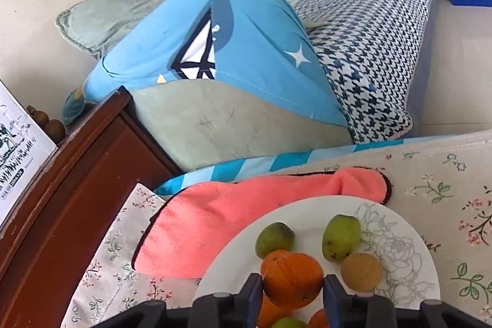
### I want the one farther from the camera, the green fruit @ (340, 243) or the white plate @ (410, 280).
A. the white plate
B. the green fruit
B

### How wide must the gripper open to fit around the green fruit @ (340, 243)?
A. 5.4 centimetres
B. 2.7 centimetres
B

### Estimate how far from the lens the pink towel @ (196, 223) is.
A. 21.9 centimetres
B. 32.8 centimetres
B

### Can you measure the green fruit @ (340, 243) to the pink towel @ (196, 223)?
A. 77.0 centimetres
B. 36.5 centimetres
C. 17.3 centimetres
C

